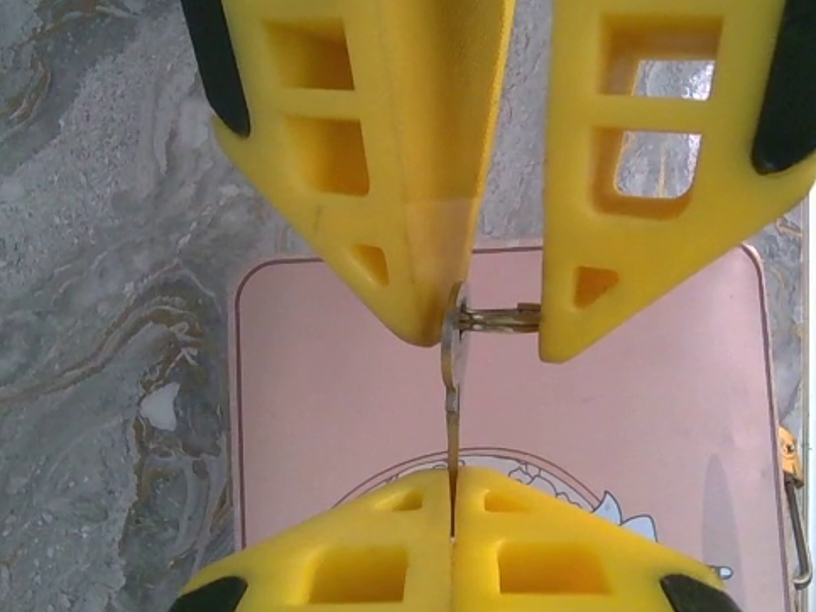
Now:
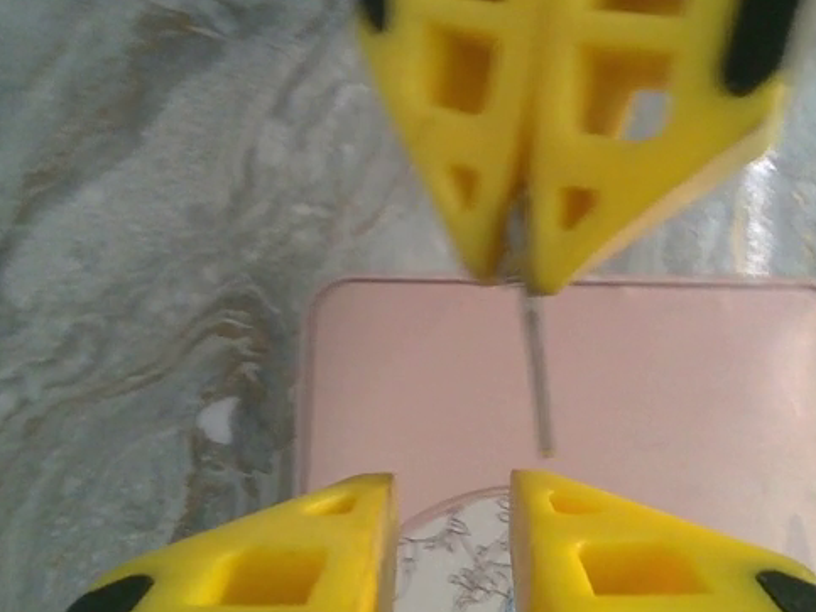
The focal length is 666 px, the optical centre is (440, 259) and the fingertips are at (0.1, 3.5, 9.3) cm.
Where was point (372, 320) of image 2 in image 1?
[296, 300]
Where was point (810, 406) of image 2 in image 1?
[725, 355]
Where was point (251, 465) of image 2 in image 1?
[198, 449]
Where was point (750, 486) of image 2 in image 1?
[673, 432]
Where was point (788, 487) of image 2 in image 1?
[708, 433]
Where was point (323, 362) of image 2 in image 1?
[250, 346]
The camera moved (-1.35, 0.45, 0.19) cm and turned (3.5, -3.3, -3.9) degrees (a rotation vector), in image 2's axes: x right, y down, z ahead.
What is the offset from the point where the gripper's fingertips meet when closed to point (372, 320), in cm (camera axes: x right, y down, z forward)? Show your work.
Same point in image 1: (296, 300)
Lens distortion: small
With the camera's turn undone = (296, 300) rotated by (-3.5, 3.3, 3.9) degrees = (331, 332)
Shift in x = 331 - 372 = -41 px
Pixels from centre = 331 - 440 = -109 px
Depth = (focal length * move right - pixels from centre * move ahead) / shift = (666 * (-1.35) - (-109) * 0.19) / (-41) = (-899.1 - (-20.71)) / (-41) = -878.39 / (-41) = 21.4 cm
Right of the camera = (x - centre x) * depth / focal length = (372 - 440) * 21.4 / 666 = -2.2 cm
Down from the camera = (y - centre y) * depth / focal length = (320 - 259) * 21.4 / 666 = 2.0 cm
Offset = (right, down, depth) - fingertips = (-2.2, 2.0, 21.4) - (0.1, 3.5, 9.3) = (-2.3, -1.5, 12.1) cm
Is that point where the fingertips would close? no
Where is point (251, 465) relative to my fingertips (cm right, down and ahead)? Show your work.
Same point in image 1: (198, 449)
Lens distortion: small
With the camera's turn undone = (198, 449) rotated by (-3.5, 3.3, 3.9) degrees = (223, 474)
Shift in x = 223 - 251 = -28 px
Pixels from centre = 223 - 440 = -217 px
Depth = (focal length * move right - pixels from centre * move ahead) / shift = (666 * (-1.35) - (-217) * 0.19) / (-28) = (-899.1 - (-41.23)) / (-28) = -857.87 / (-28) = 30.6 cm
Right of the camera = (x - centre x) * depth / focal length = (251 - 440) * 30.6 / 666 = -8.7 cm
Down from the camera = (y - centre y) * depth / focal length = (465 - 259) * 30.6 / 666 = 9.5 cm
Offset = (right, down, depth) - fingertips = (-8.7, 9.5, 30.6) - (0.1, 3.5, 9.3) = (-8.8, 6.0, 21.3) cm
Is that point where the fingertips would close? no
